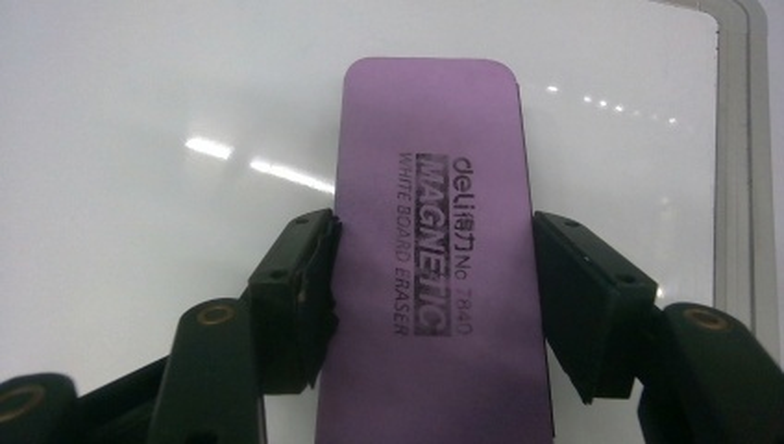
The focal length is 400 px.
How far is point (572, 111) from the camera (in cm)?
14.6
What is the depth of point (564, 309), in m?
0.078
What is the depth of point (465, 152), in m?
0.096
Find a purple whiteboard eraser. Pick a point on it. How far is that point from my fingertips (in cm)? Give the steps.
Where the fingertips would meet: at (423, 245), depth ≈ 11.2 cm
Purple whiteboard eraser: at (433, 374), depth ≈ 8.0 cm
Ahead = object depth − fingertip depth = 8.0 − 11.2 = -3.2 cm
Right of the fingertips ≈ 0.0 cm
Down from the fingertips ≈ 2.4 cm
Total distance = √(ahead² + right² + down²) = √((-3.2)² + 0.0² + 2.4²) = 4.0 cm
